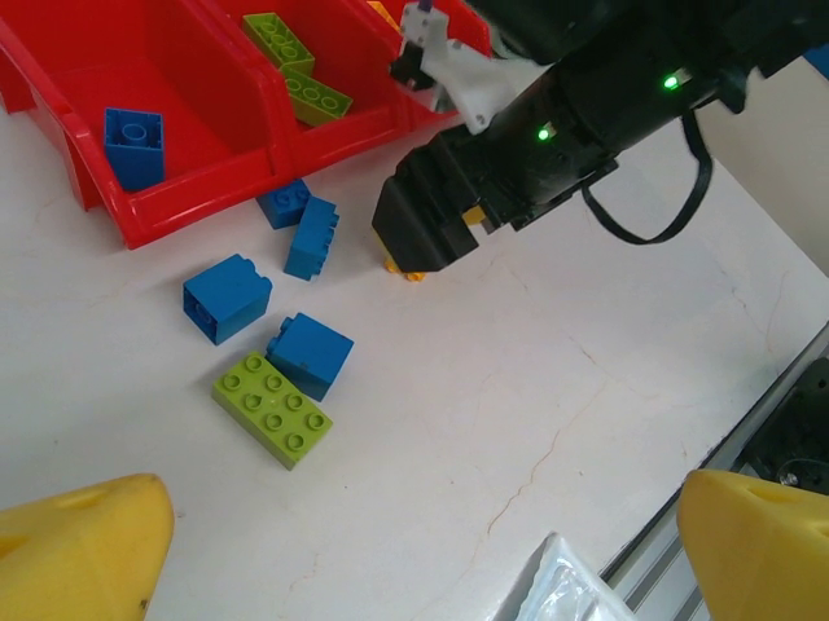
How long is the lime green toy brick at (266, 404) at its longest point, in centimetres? 6.1 centimetres
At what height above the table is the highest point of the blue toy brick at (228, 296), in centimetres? 3.2 centimetres
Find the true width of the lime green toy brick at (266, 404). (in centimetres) 3.4 centimetres
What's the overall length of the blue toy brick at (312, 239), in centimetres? 5.6 centimetres
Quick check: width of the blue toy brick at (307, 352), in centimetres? 4.0 centimetres
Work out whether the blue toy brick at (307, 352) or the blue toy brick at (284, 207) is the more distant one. the blue toy brick at (284, 207)
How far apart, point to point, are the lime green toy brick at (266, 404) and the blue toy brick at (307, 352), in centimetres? 3.6 centimetres
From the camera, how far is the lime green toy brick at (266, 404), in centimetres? 28.0 centimetres
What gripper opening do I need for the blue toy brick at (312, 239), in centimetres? 2.2 centimetres
